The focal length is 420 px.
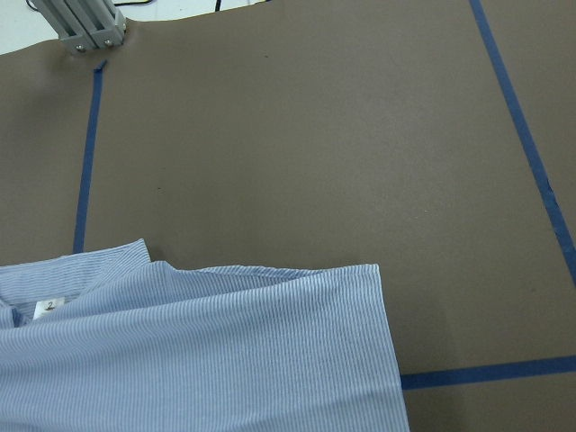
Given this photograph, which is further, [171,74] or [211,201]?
[171,74]

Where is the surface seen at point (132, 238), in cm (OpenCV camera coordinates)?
(-13.8, 2.1, 36.7)

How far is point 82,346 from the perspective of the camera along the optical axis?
327 mm

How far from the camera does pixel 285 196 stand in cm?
36.1

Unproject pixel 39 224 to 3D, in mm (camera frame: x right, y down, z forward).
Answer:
(-232, 9, 386)

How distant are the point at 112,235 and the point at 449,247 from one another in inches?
11.26

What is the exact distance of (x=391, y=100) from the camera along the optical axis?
1.263 feet

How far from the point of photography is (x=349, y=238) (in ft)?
1.11

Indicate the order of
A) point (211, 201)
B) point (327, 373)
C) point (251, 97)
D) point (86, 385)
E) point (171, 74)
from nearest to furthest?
point (327, 373) < point (86, 385) < point (211, 201) < point (251, 97) < point (171, 74)

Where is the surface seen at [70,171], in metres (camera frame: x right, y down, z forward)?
(-0.213, -0.042, 0.405)

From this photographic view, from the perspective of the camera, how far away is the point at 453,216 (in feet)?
1.09

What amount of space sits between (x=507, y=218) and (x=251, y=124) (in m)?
0.24

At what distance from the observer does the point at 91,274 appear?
357mm

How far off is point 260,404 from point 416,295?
13.8 cm

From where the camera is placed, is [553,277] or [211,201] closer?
[553,277]

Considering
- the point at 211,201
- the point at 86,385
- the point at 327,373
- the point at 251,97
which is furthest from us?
the point at 251,97

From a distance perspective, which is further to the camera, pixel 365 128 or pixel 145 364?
pixel 365 128

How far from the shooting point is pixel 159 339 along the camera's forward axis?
0.33m

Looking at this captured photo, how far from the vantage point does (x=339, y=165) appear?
1.198 ft

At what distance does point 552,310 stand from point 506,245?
0.178 feet

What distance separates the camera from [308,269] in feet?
1.09

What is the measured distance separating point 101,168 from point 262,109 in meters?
0.17

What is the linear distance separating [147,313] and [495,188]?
29.8 cm
